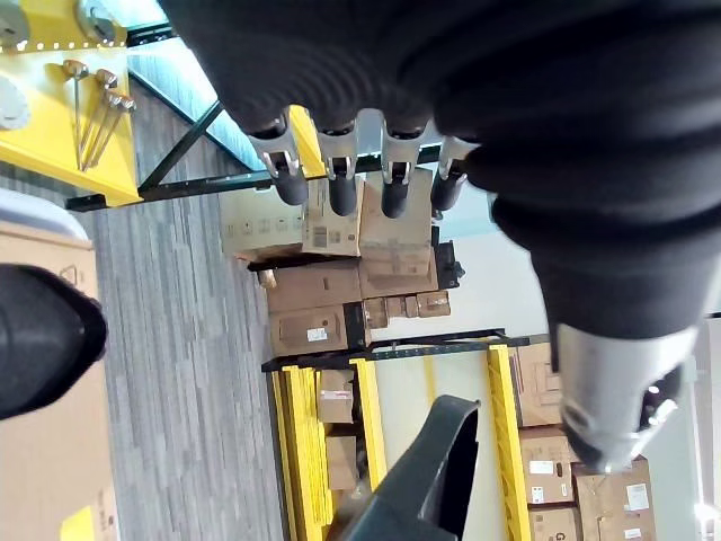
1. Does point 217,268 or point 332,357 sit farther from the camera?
point 332,357
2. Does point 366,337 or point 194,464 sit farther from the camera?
point 366,337
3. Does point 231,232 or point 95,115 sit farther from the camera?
point 231,232
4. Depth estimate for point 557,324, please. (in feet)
0.3
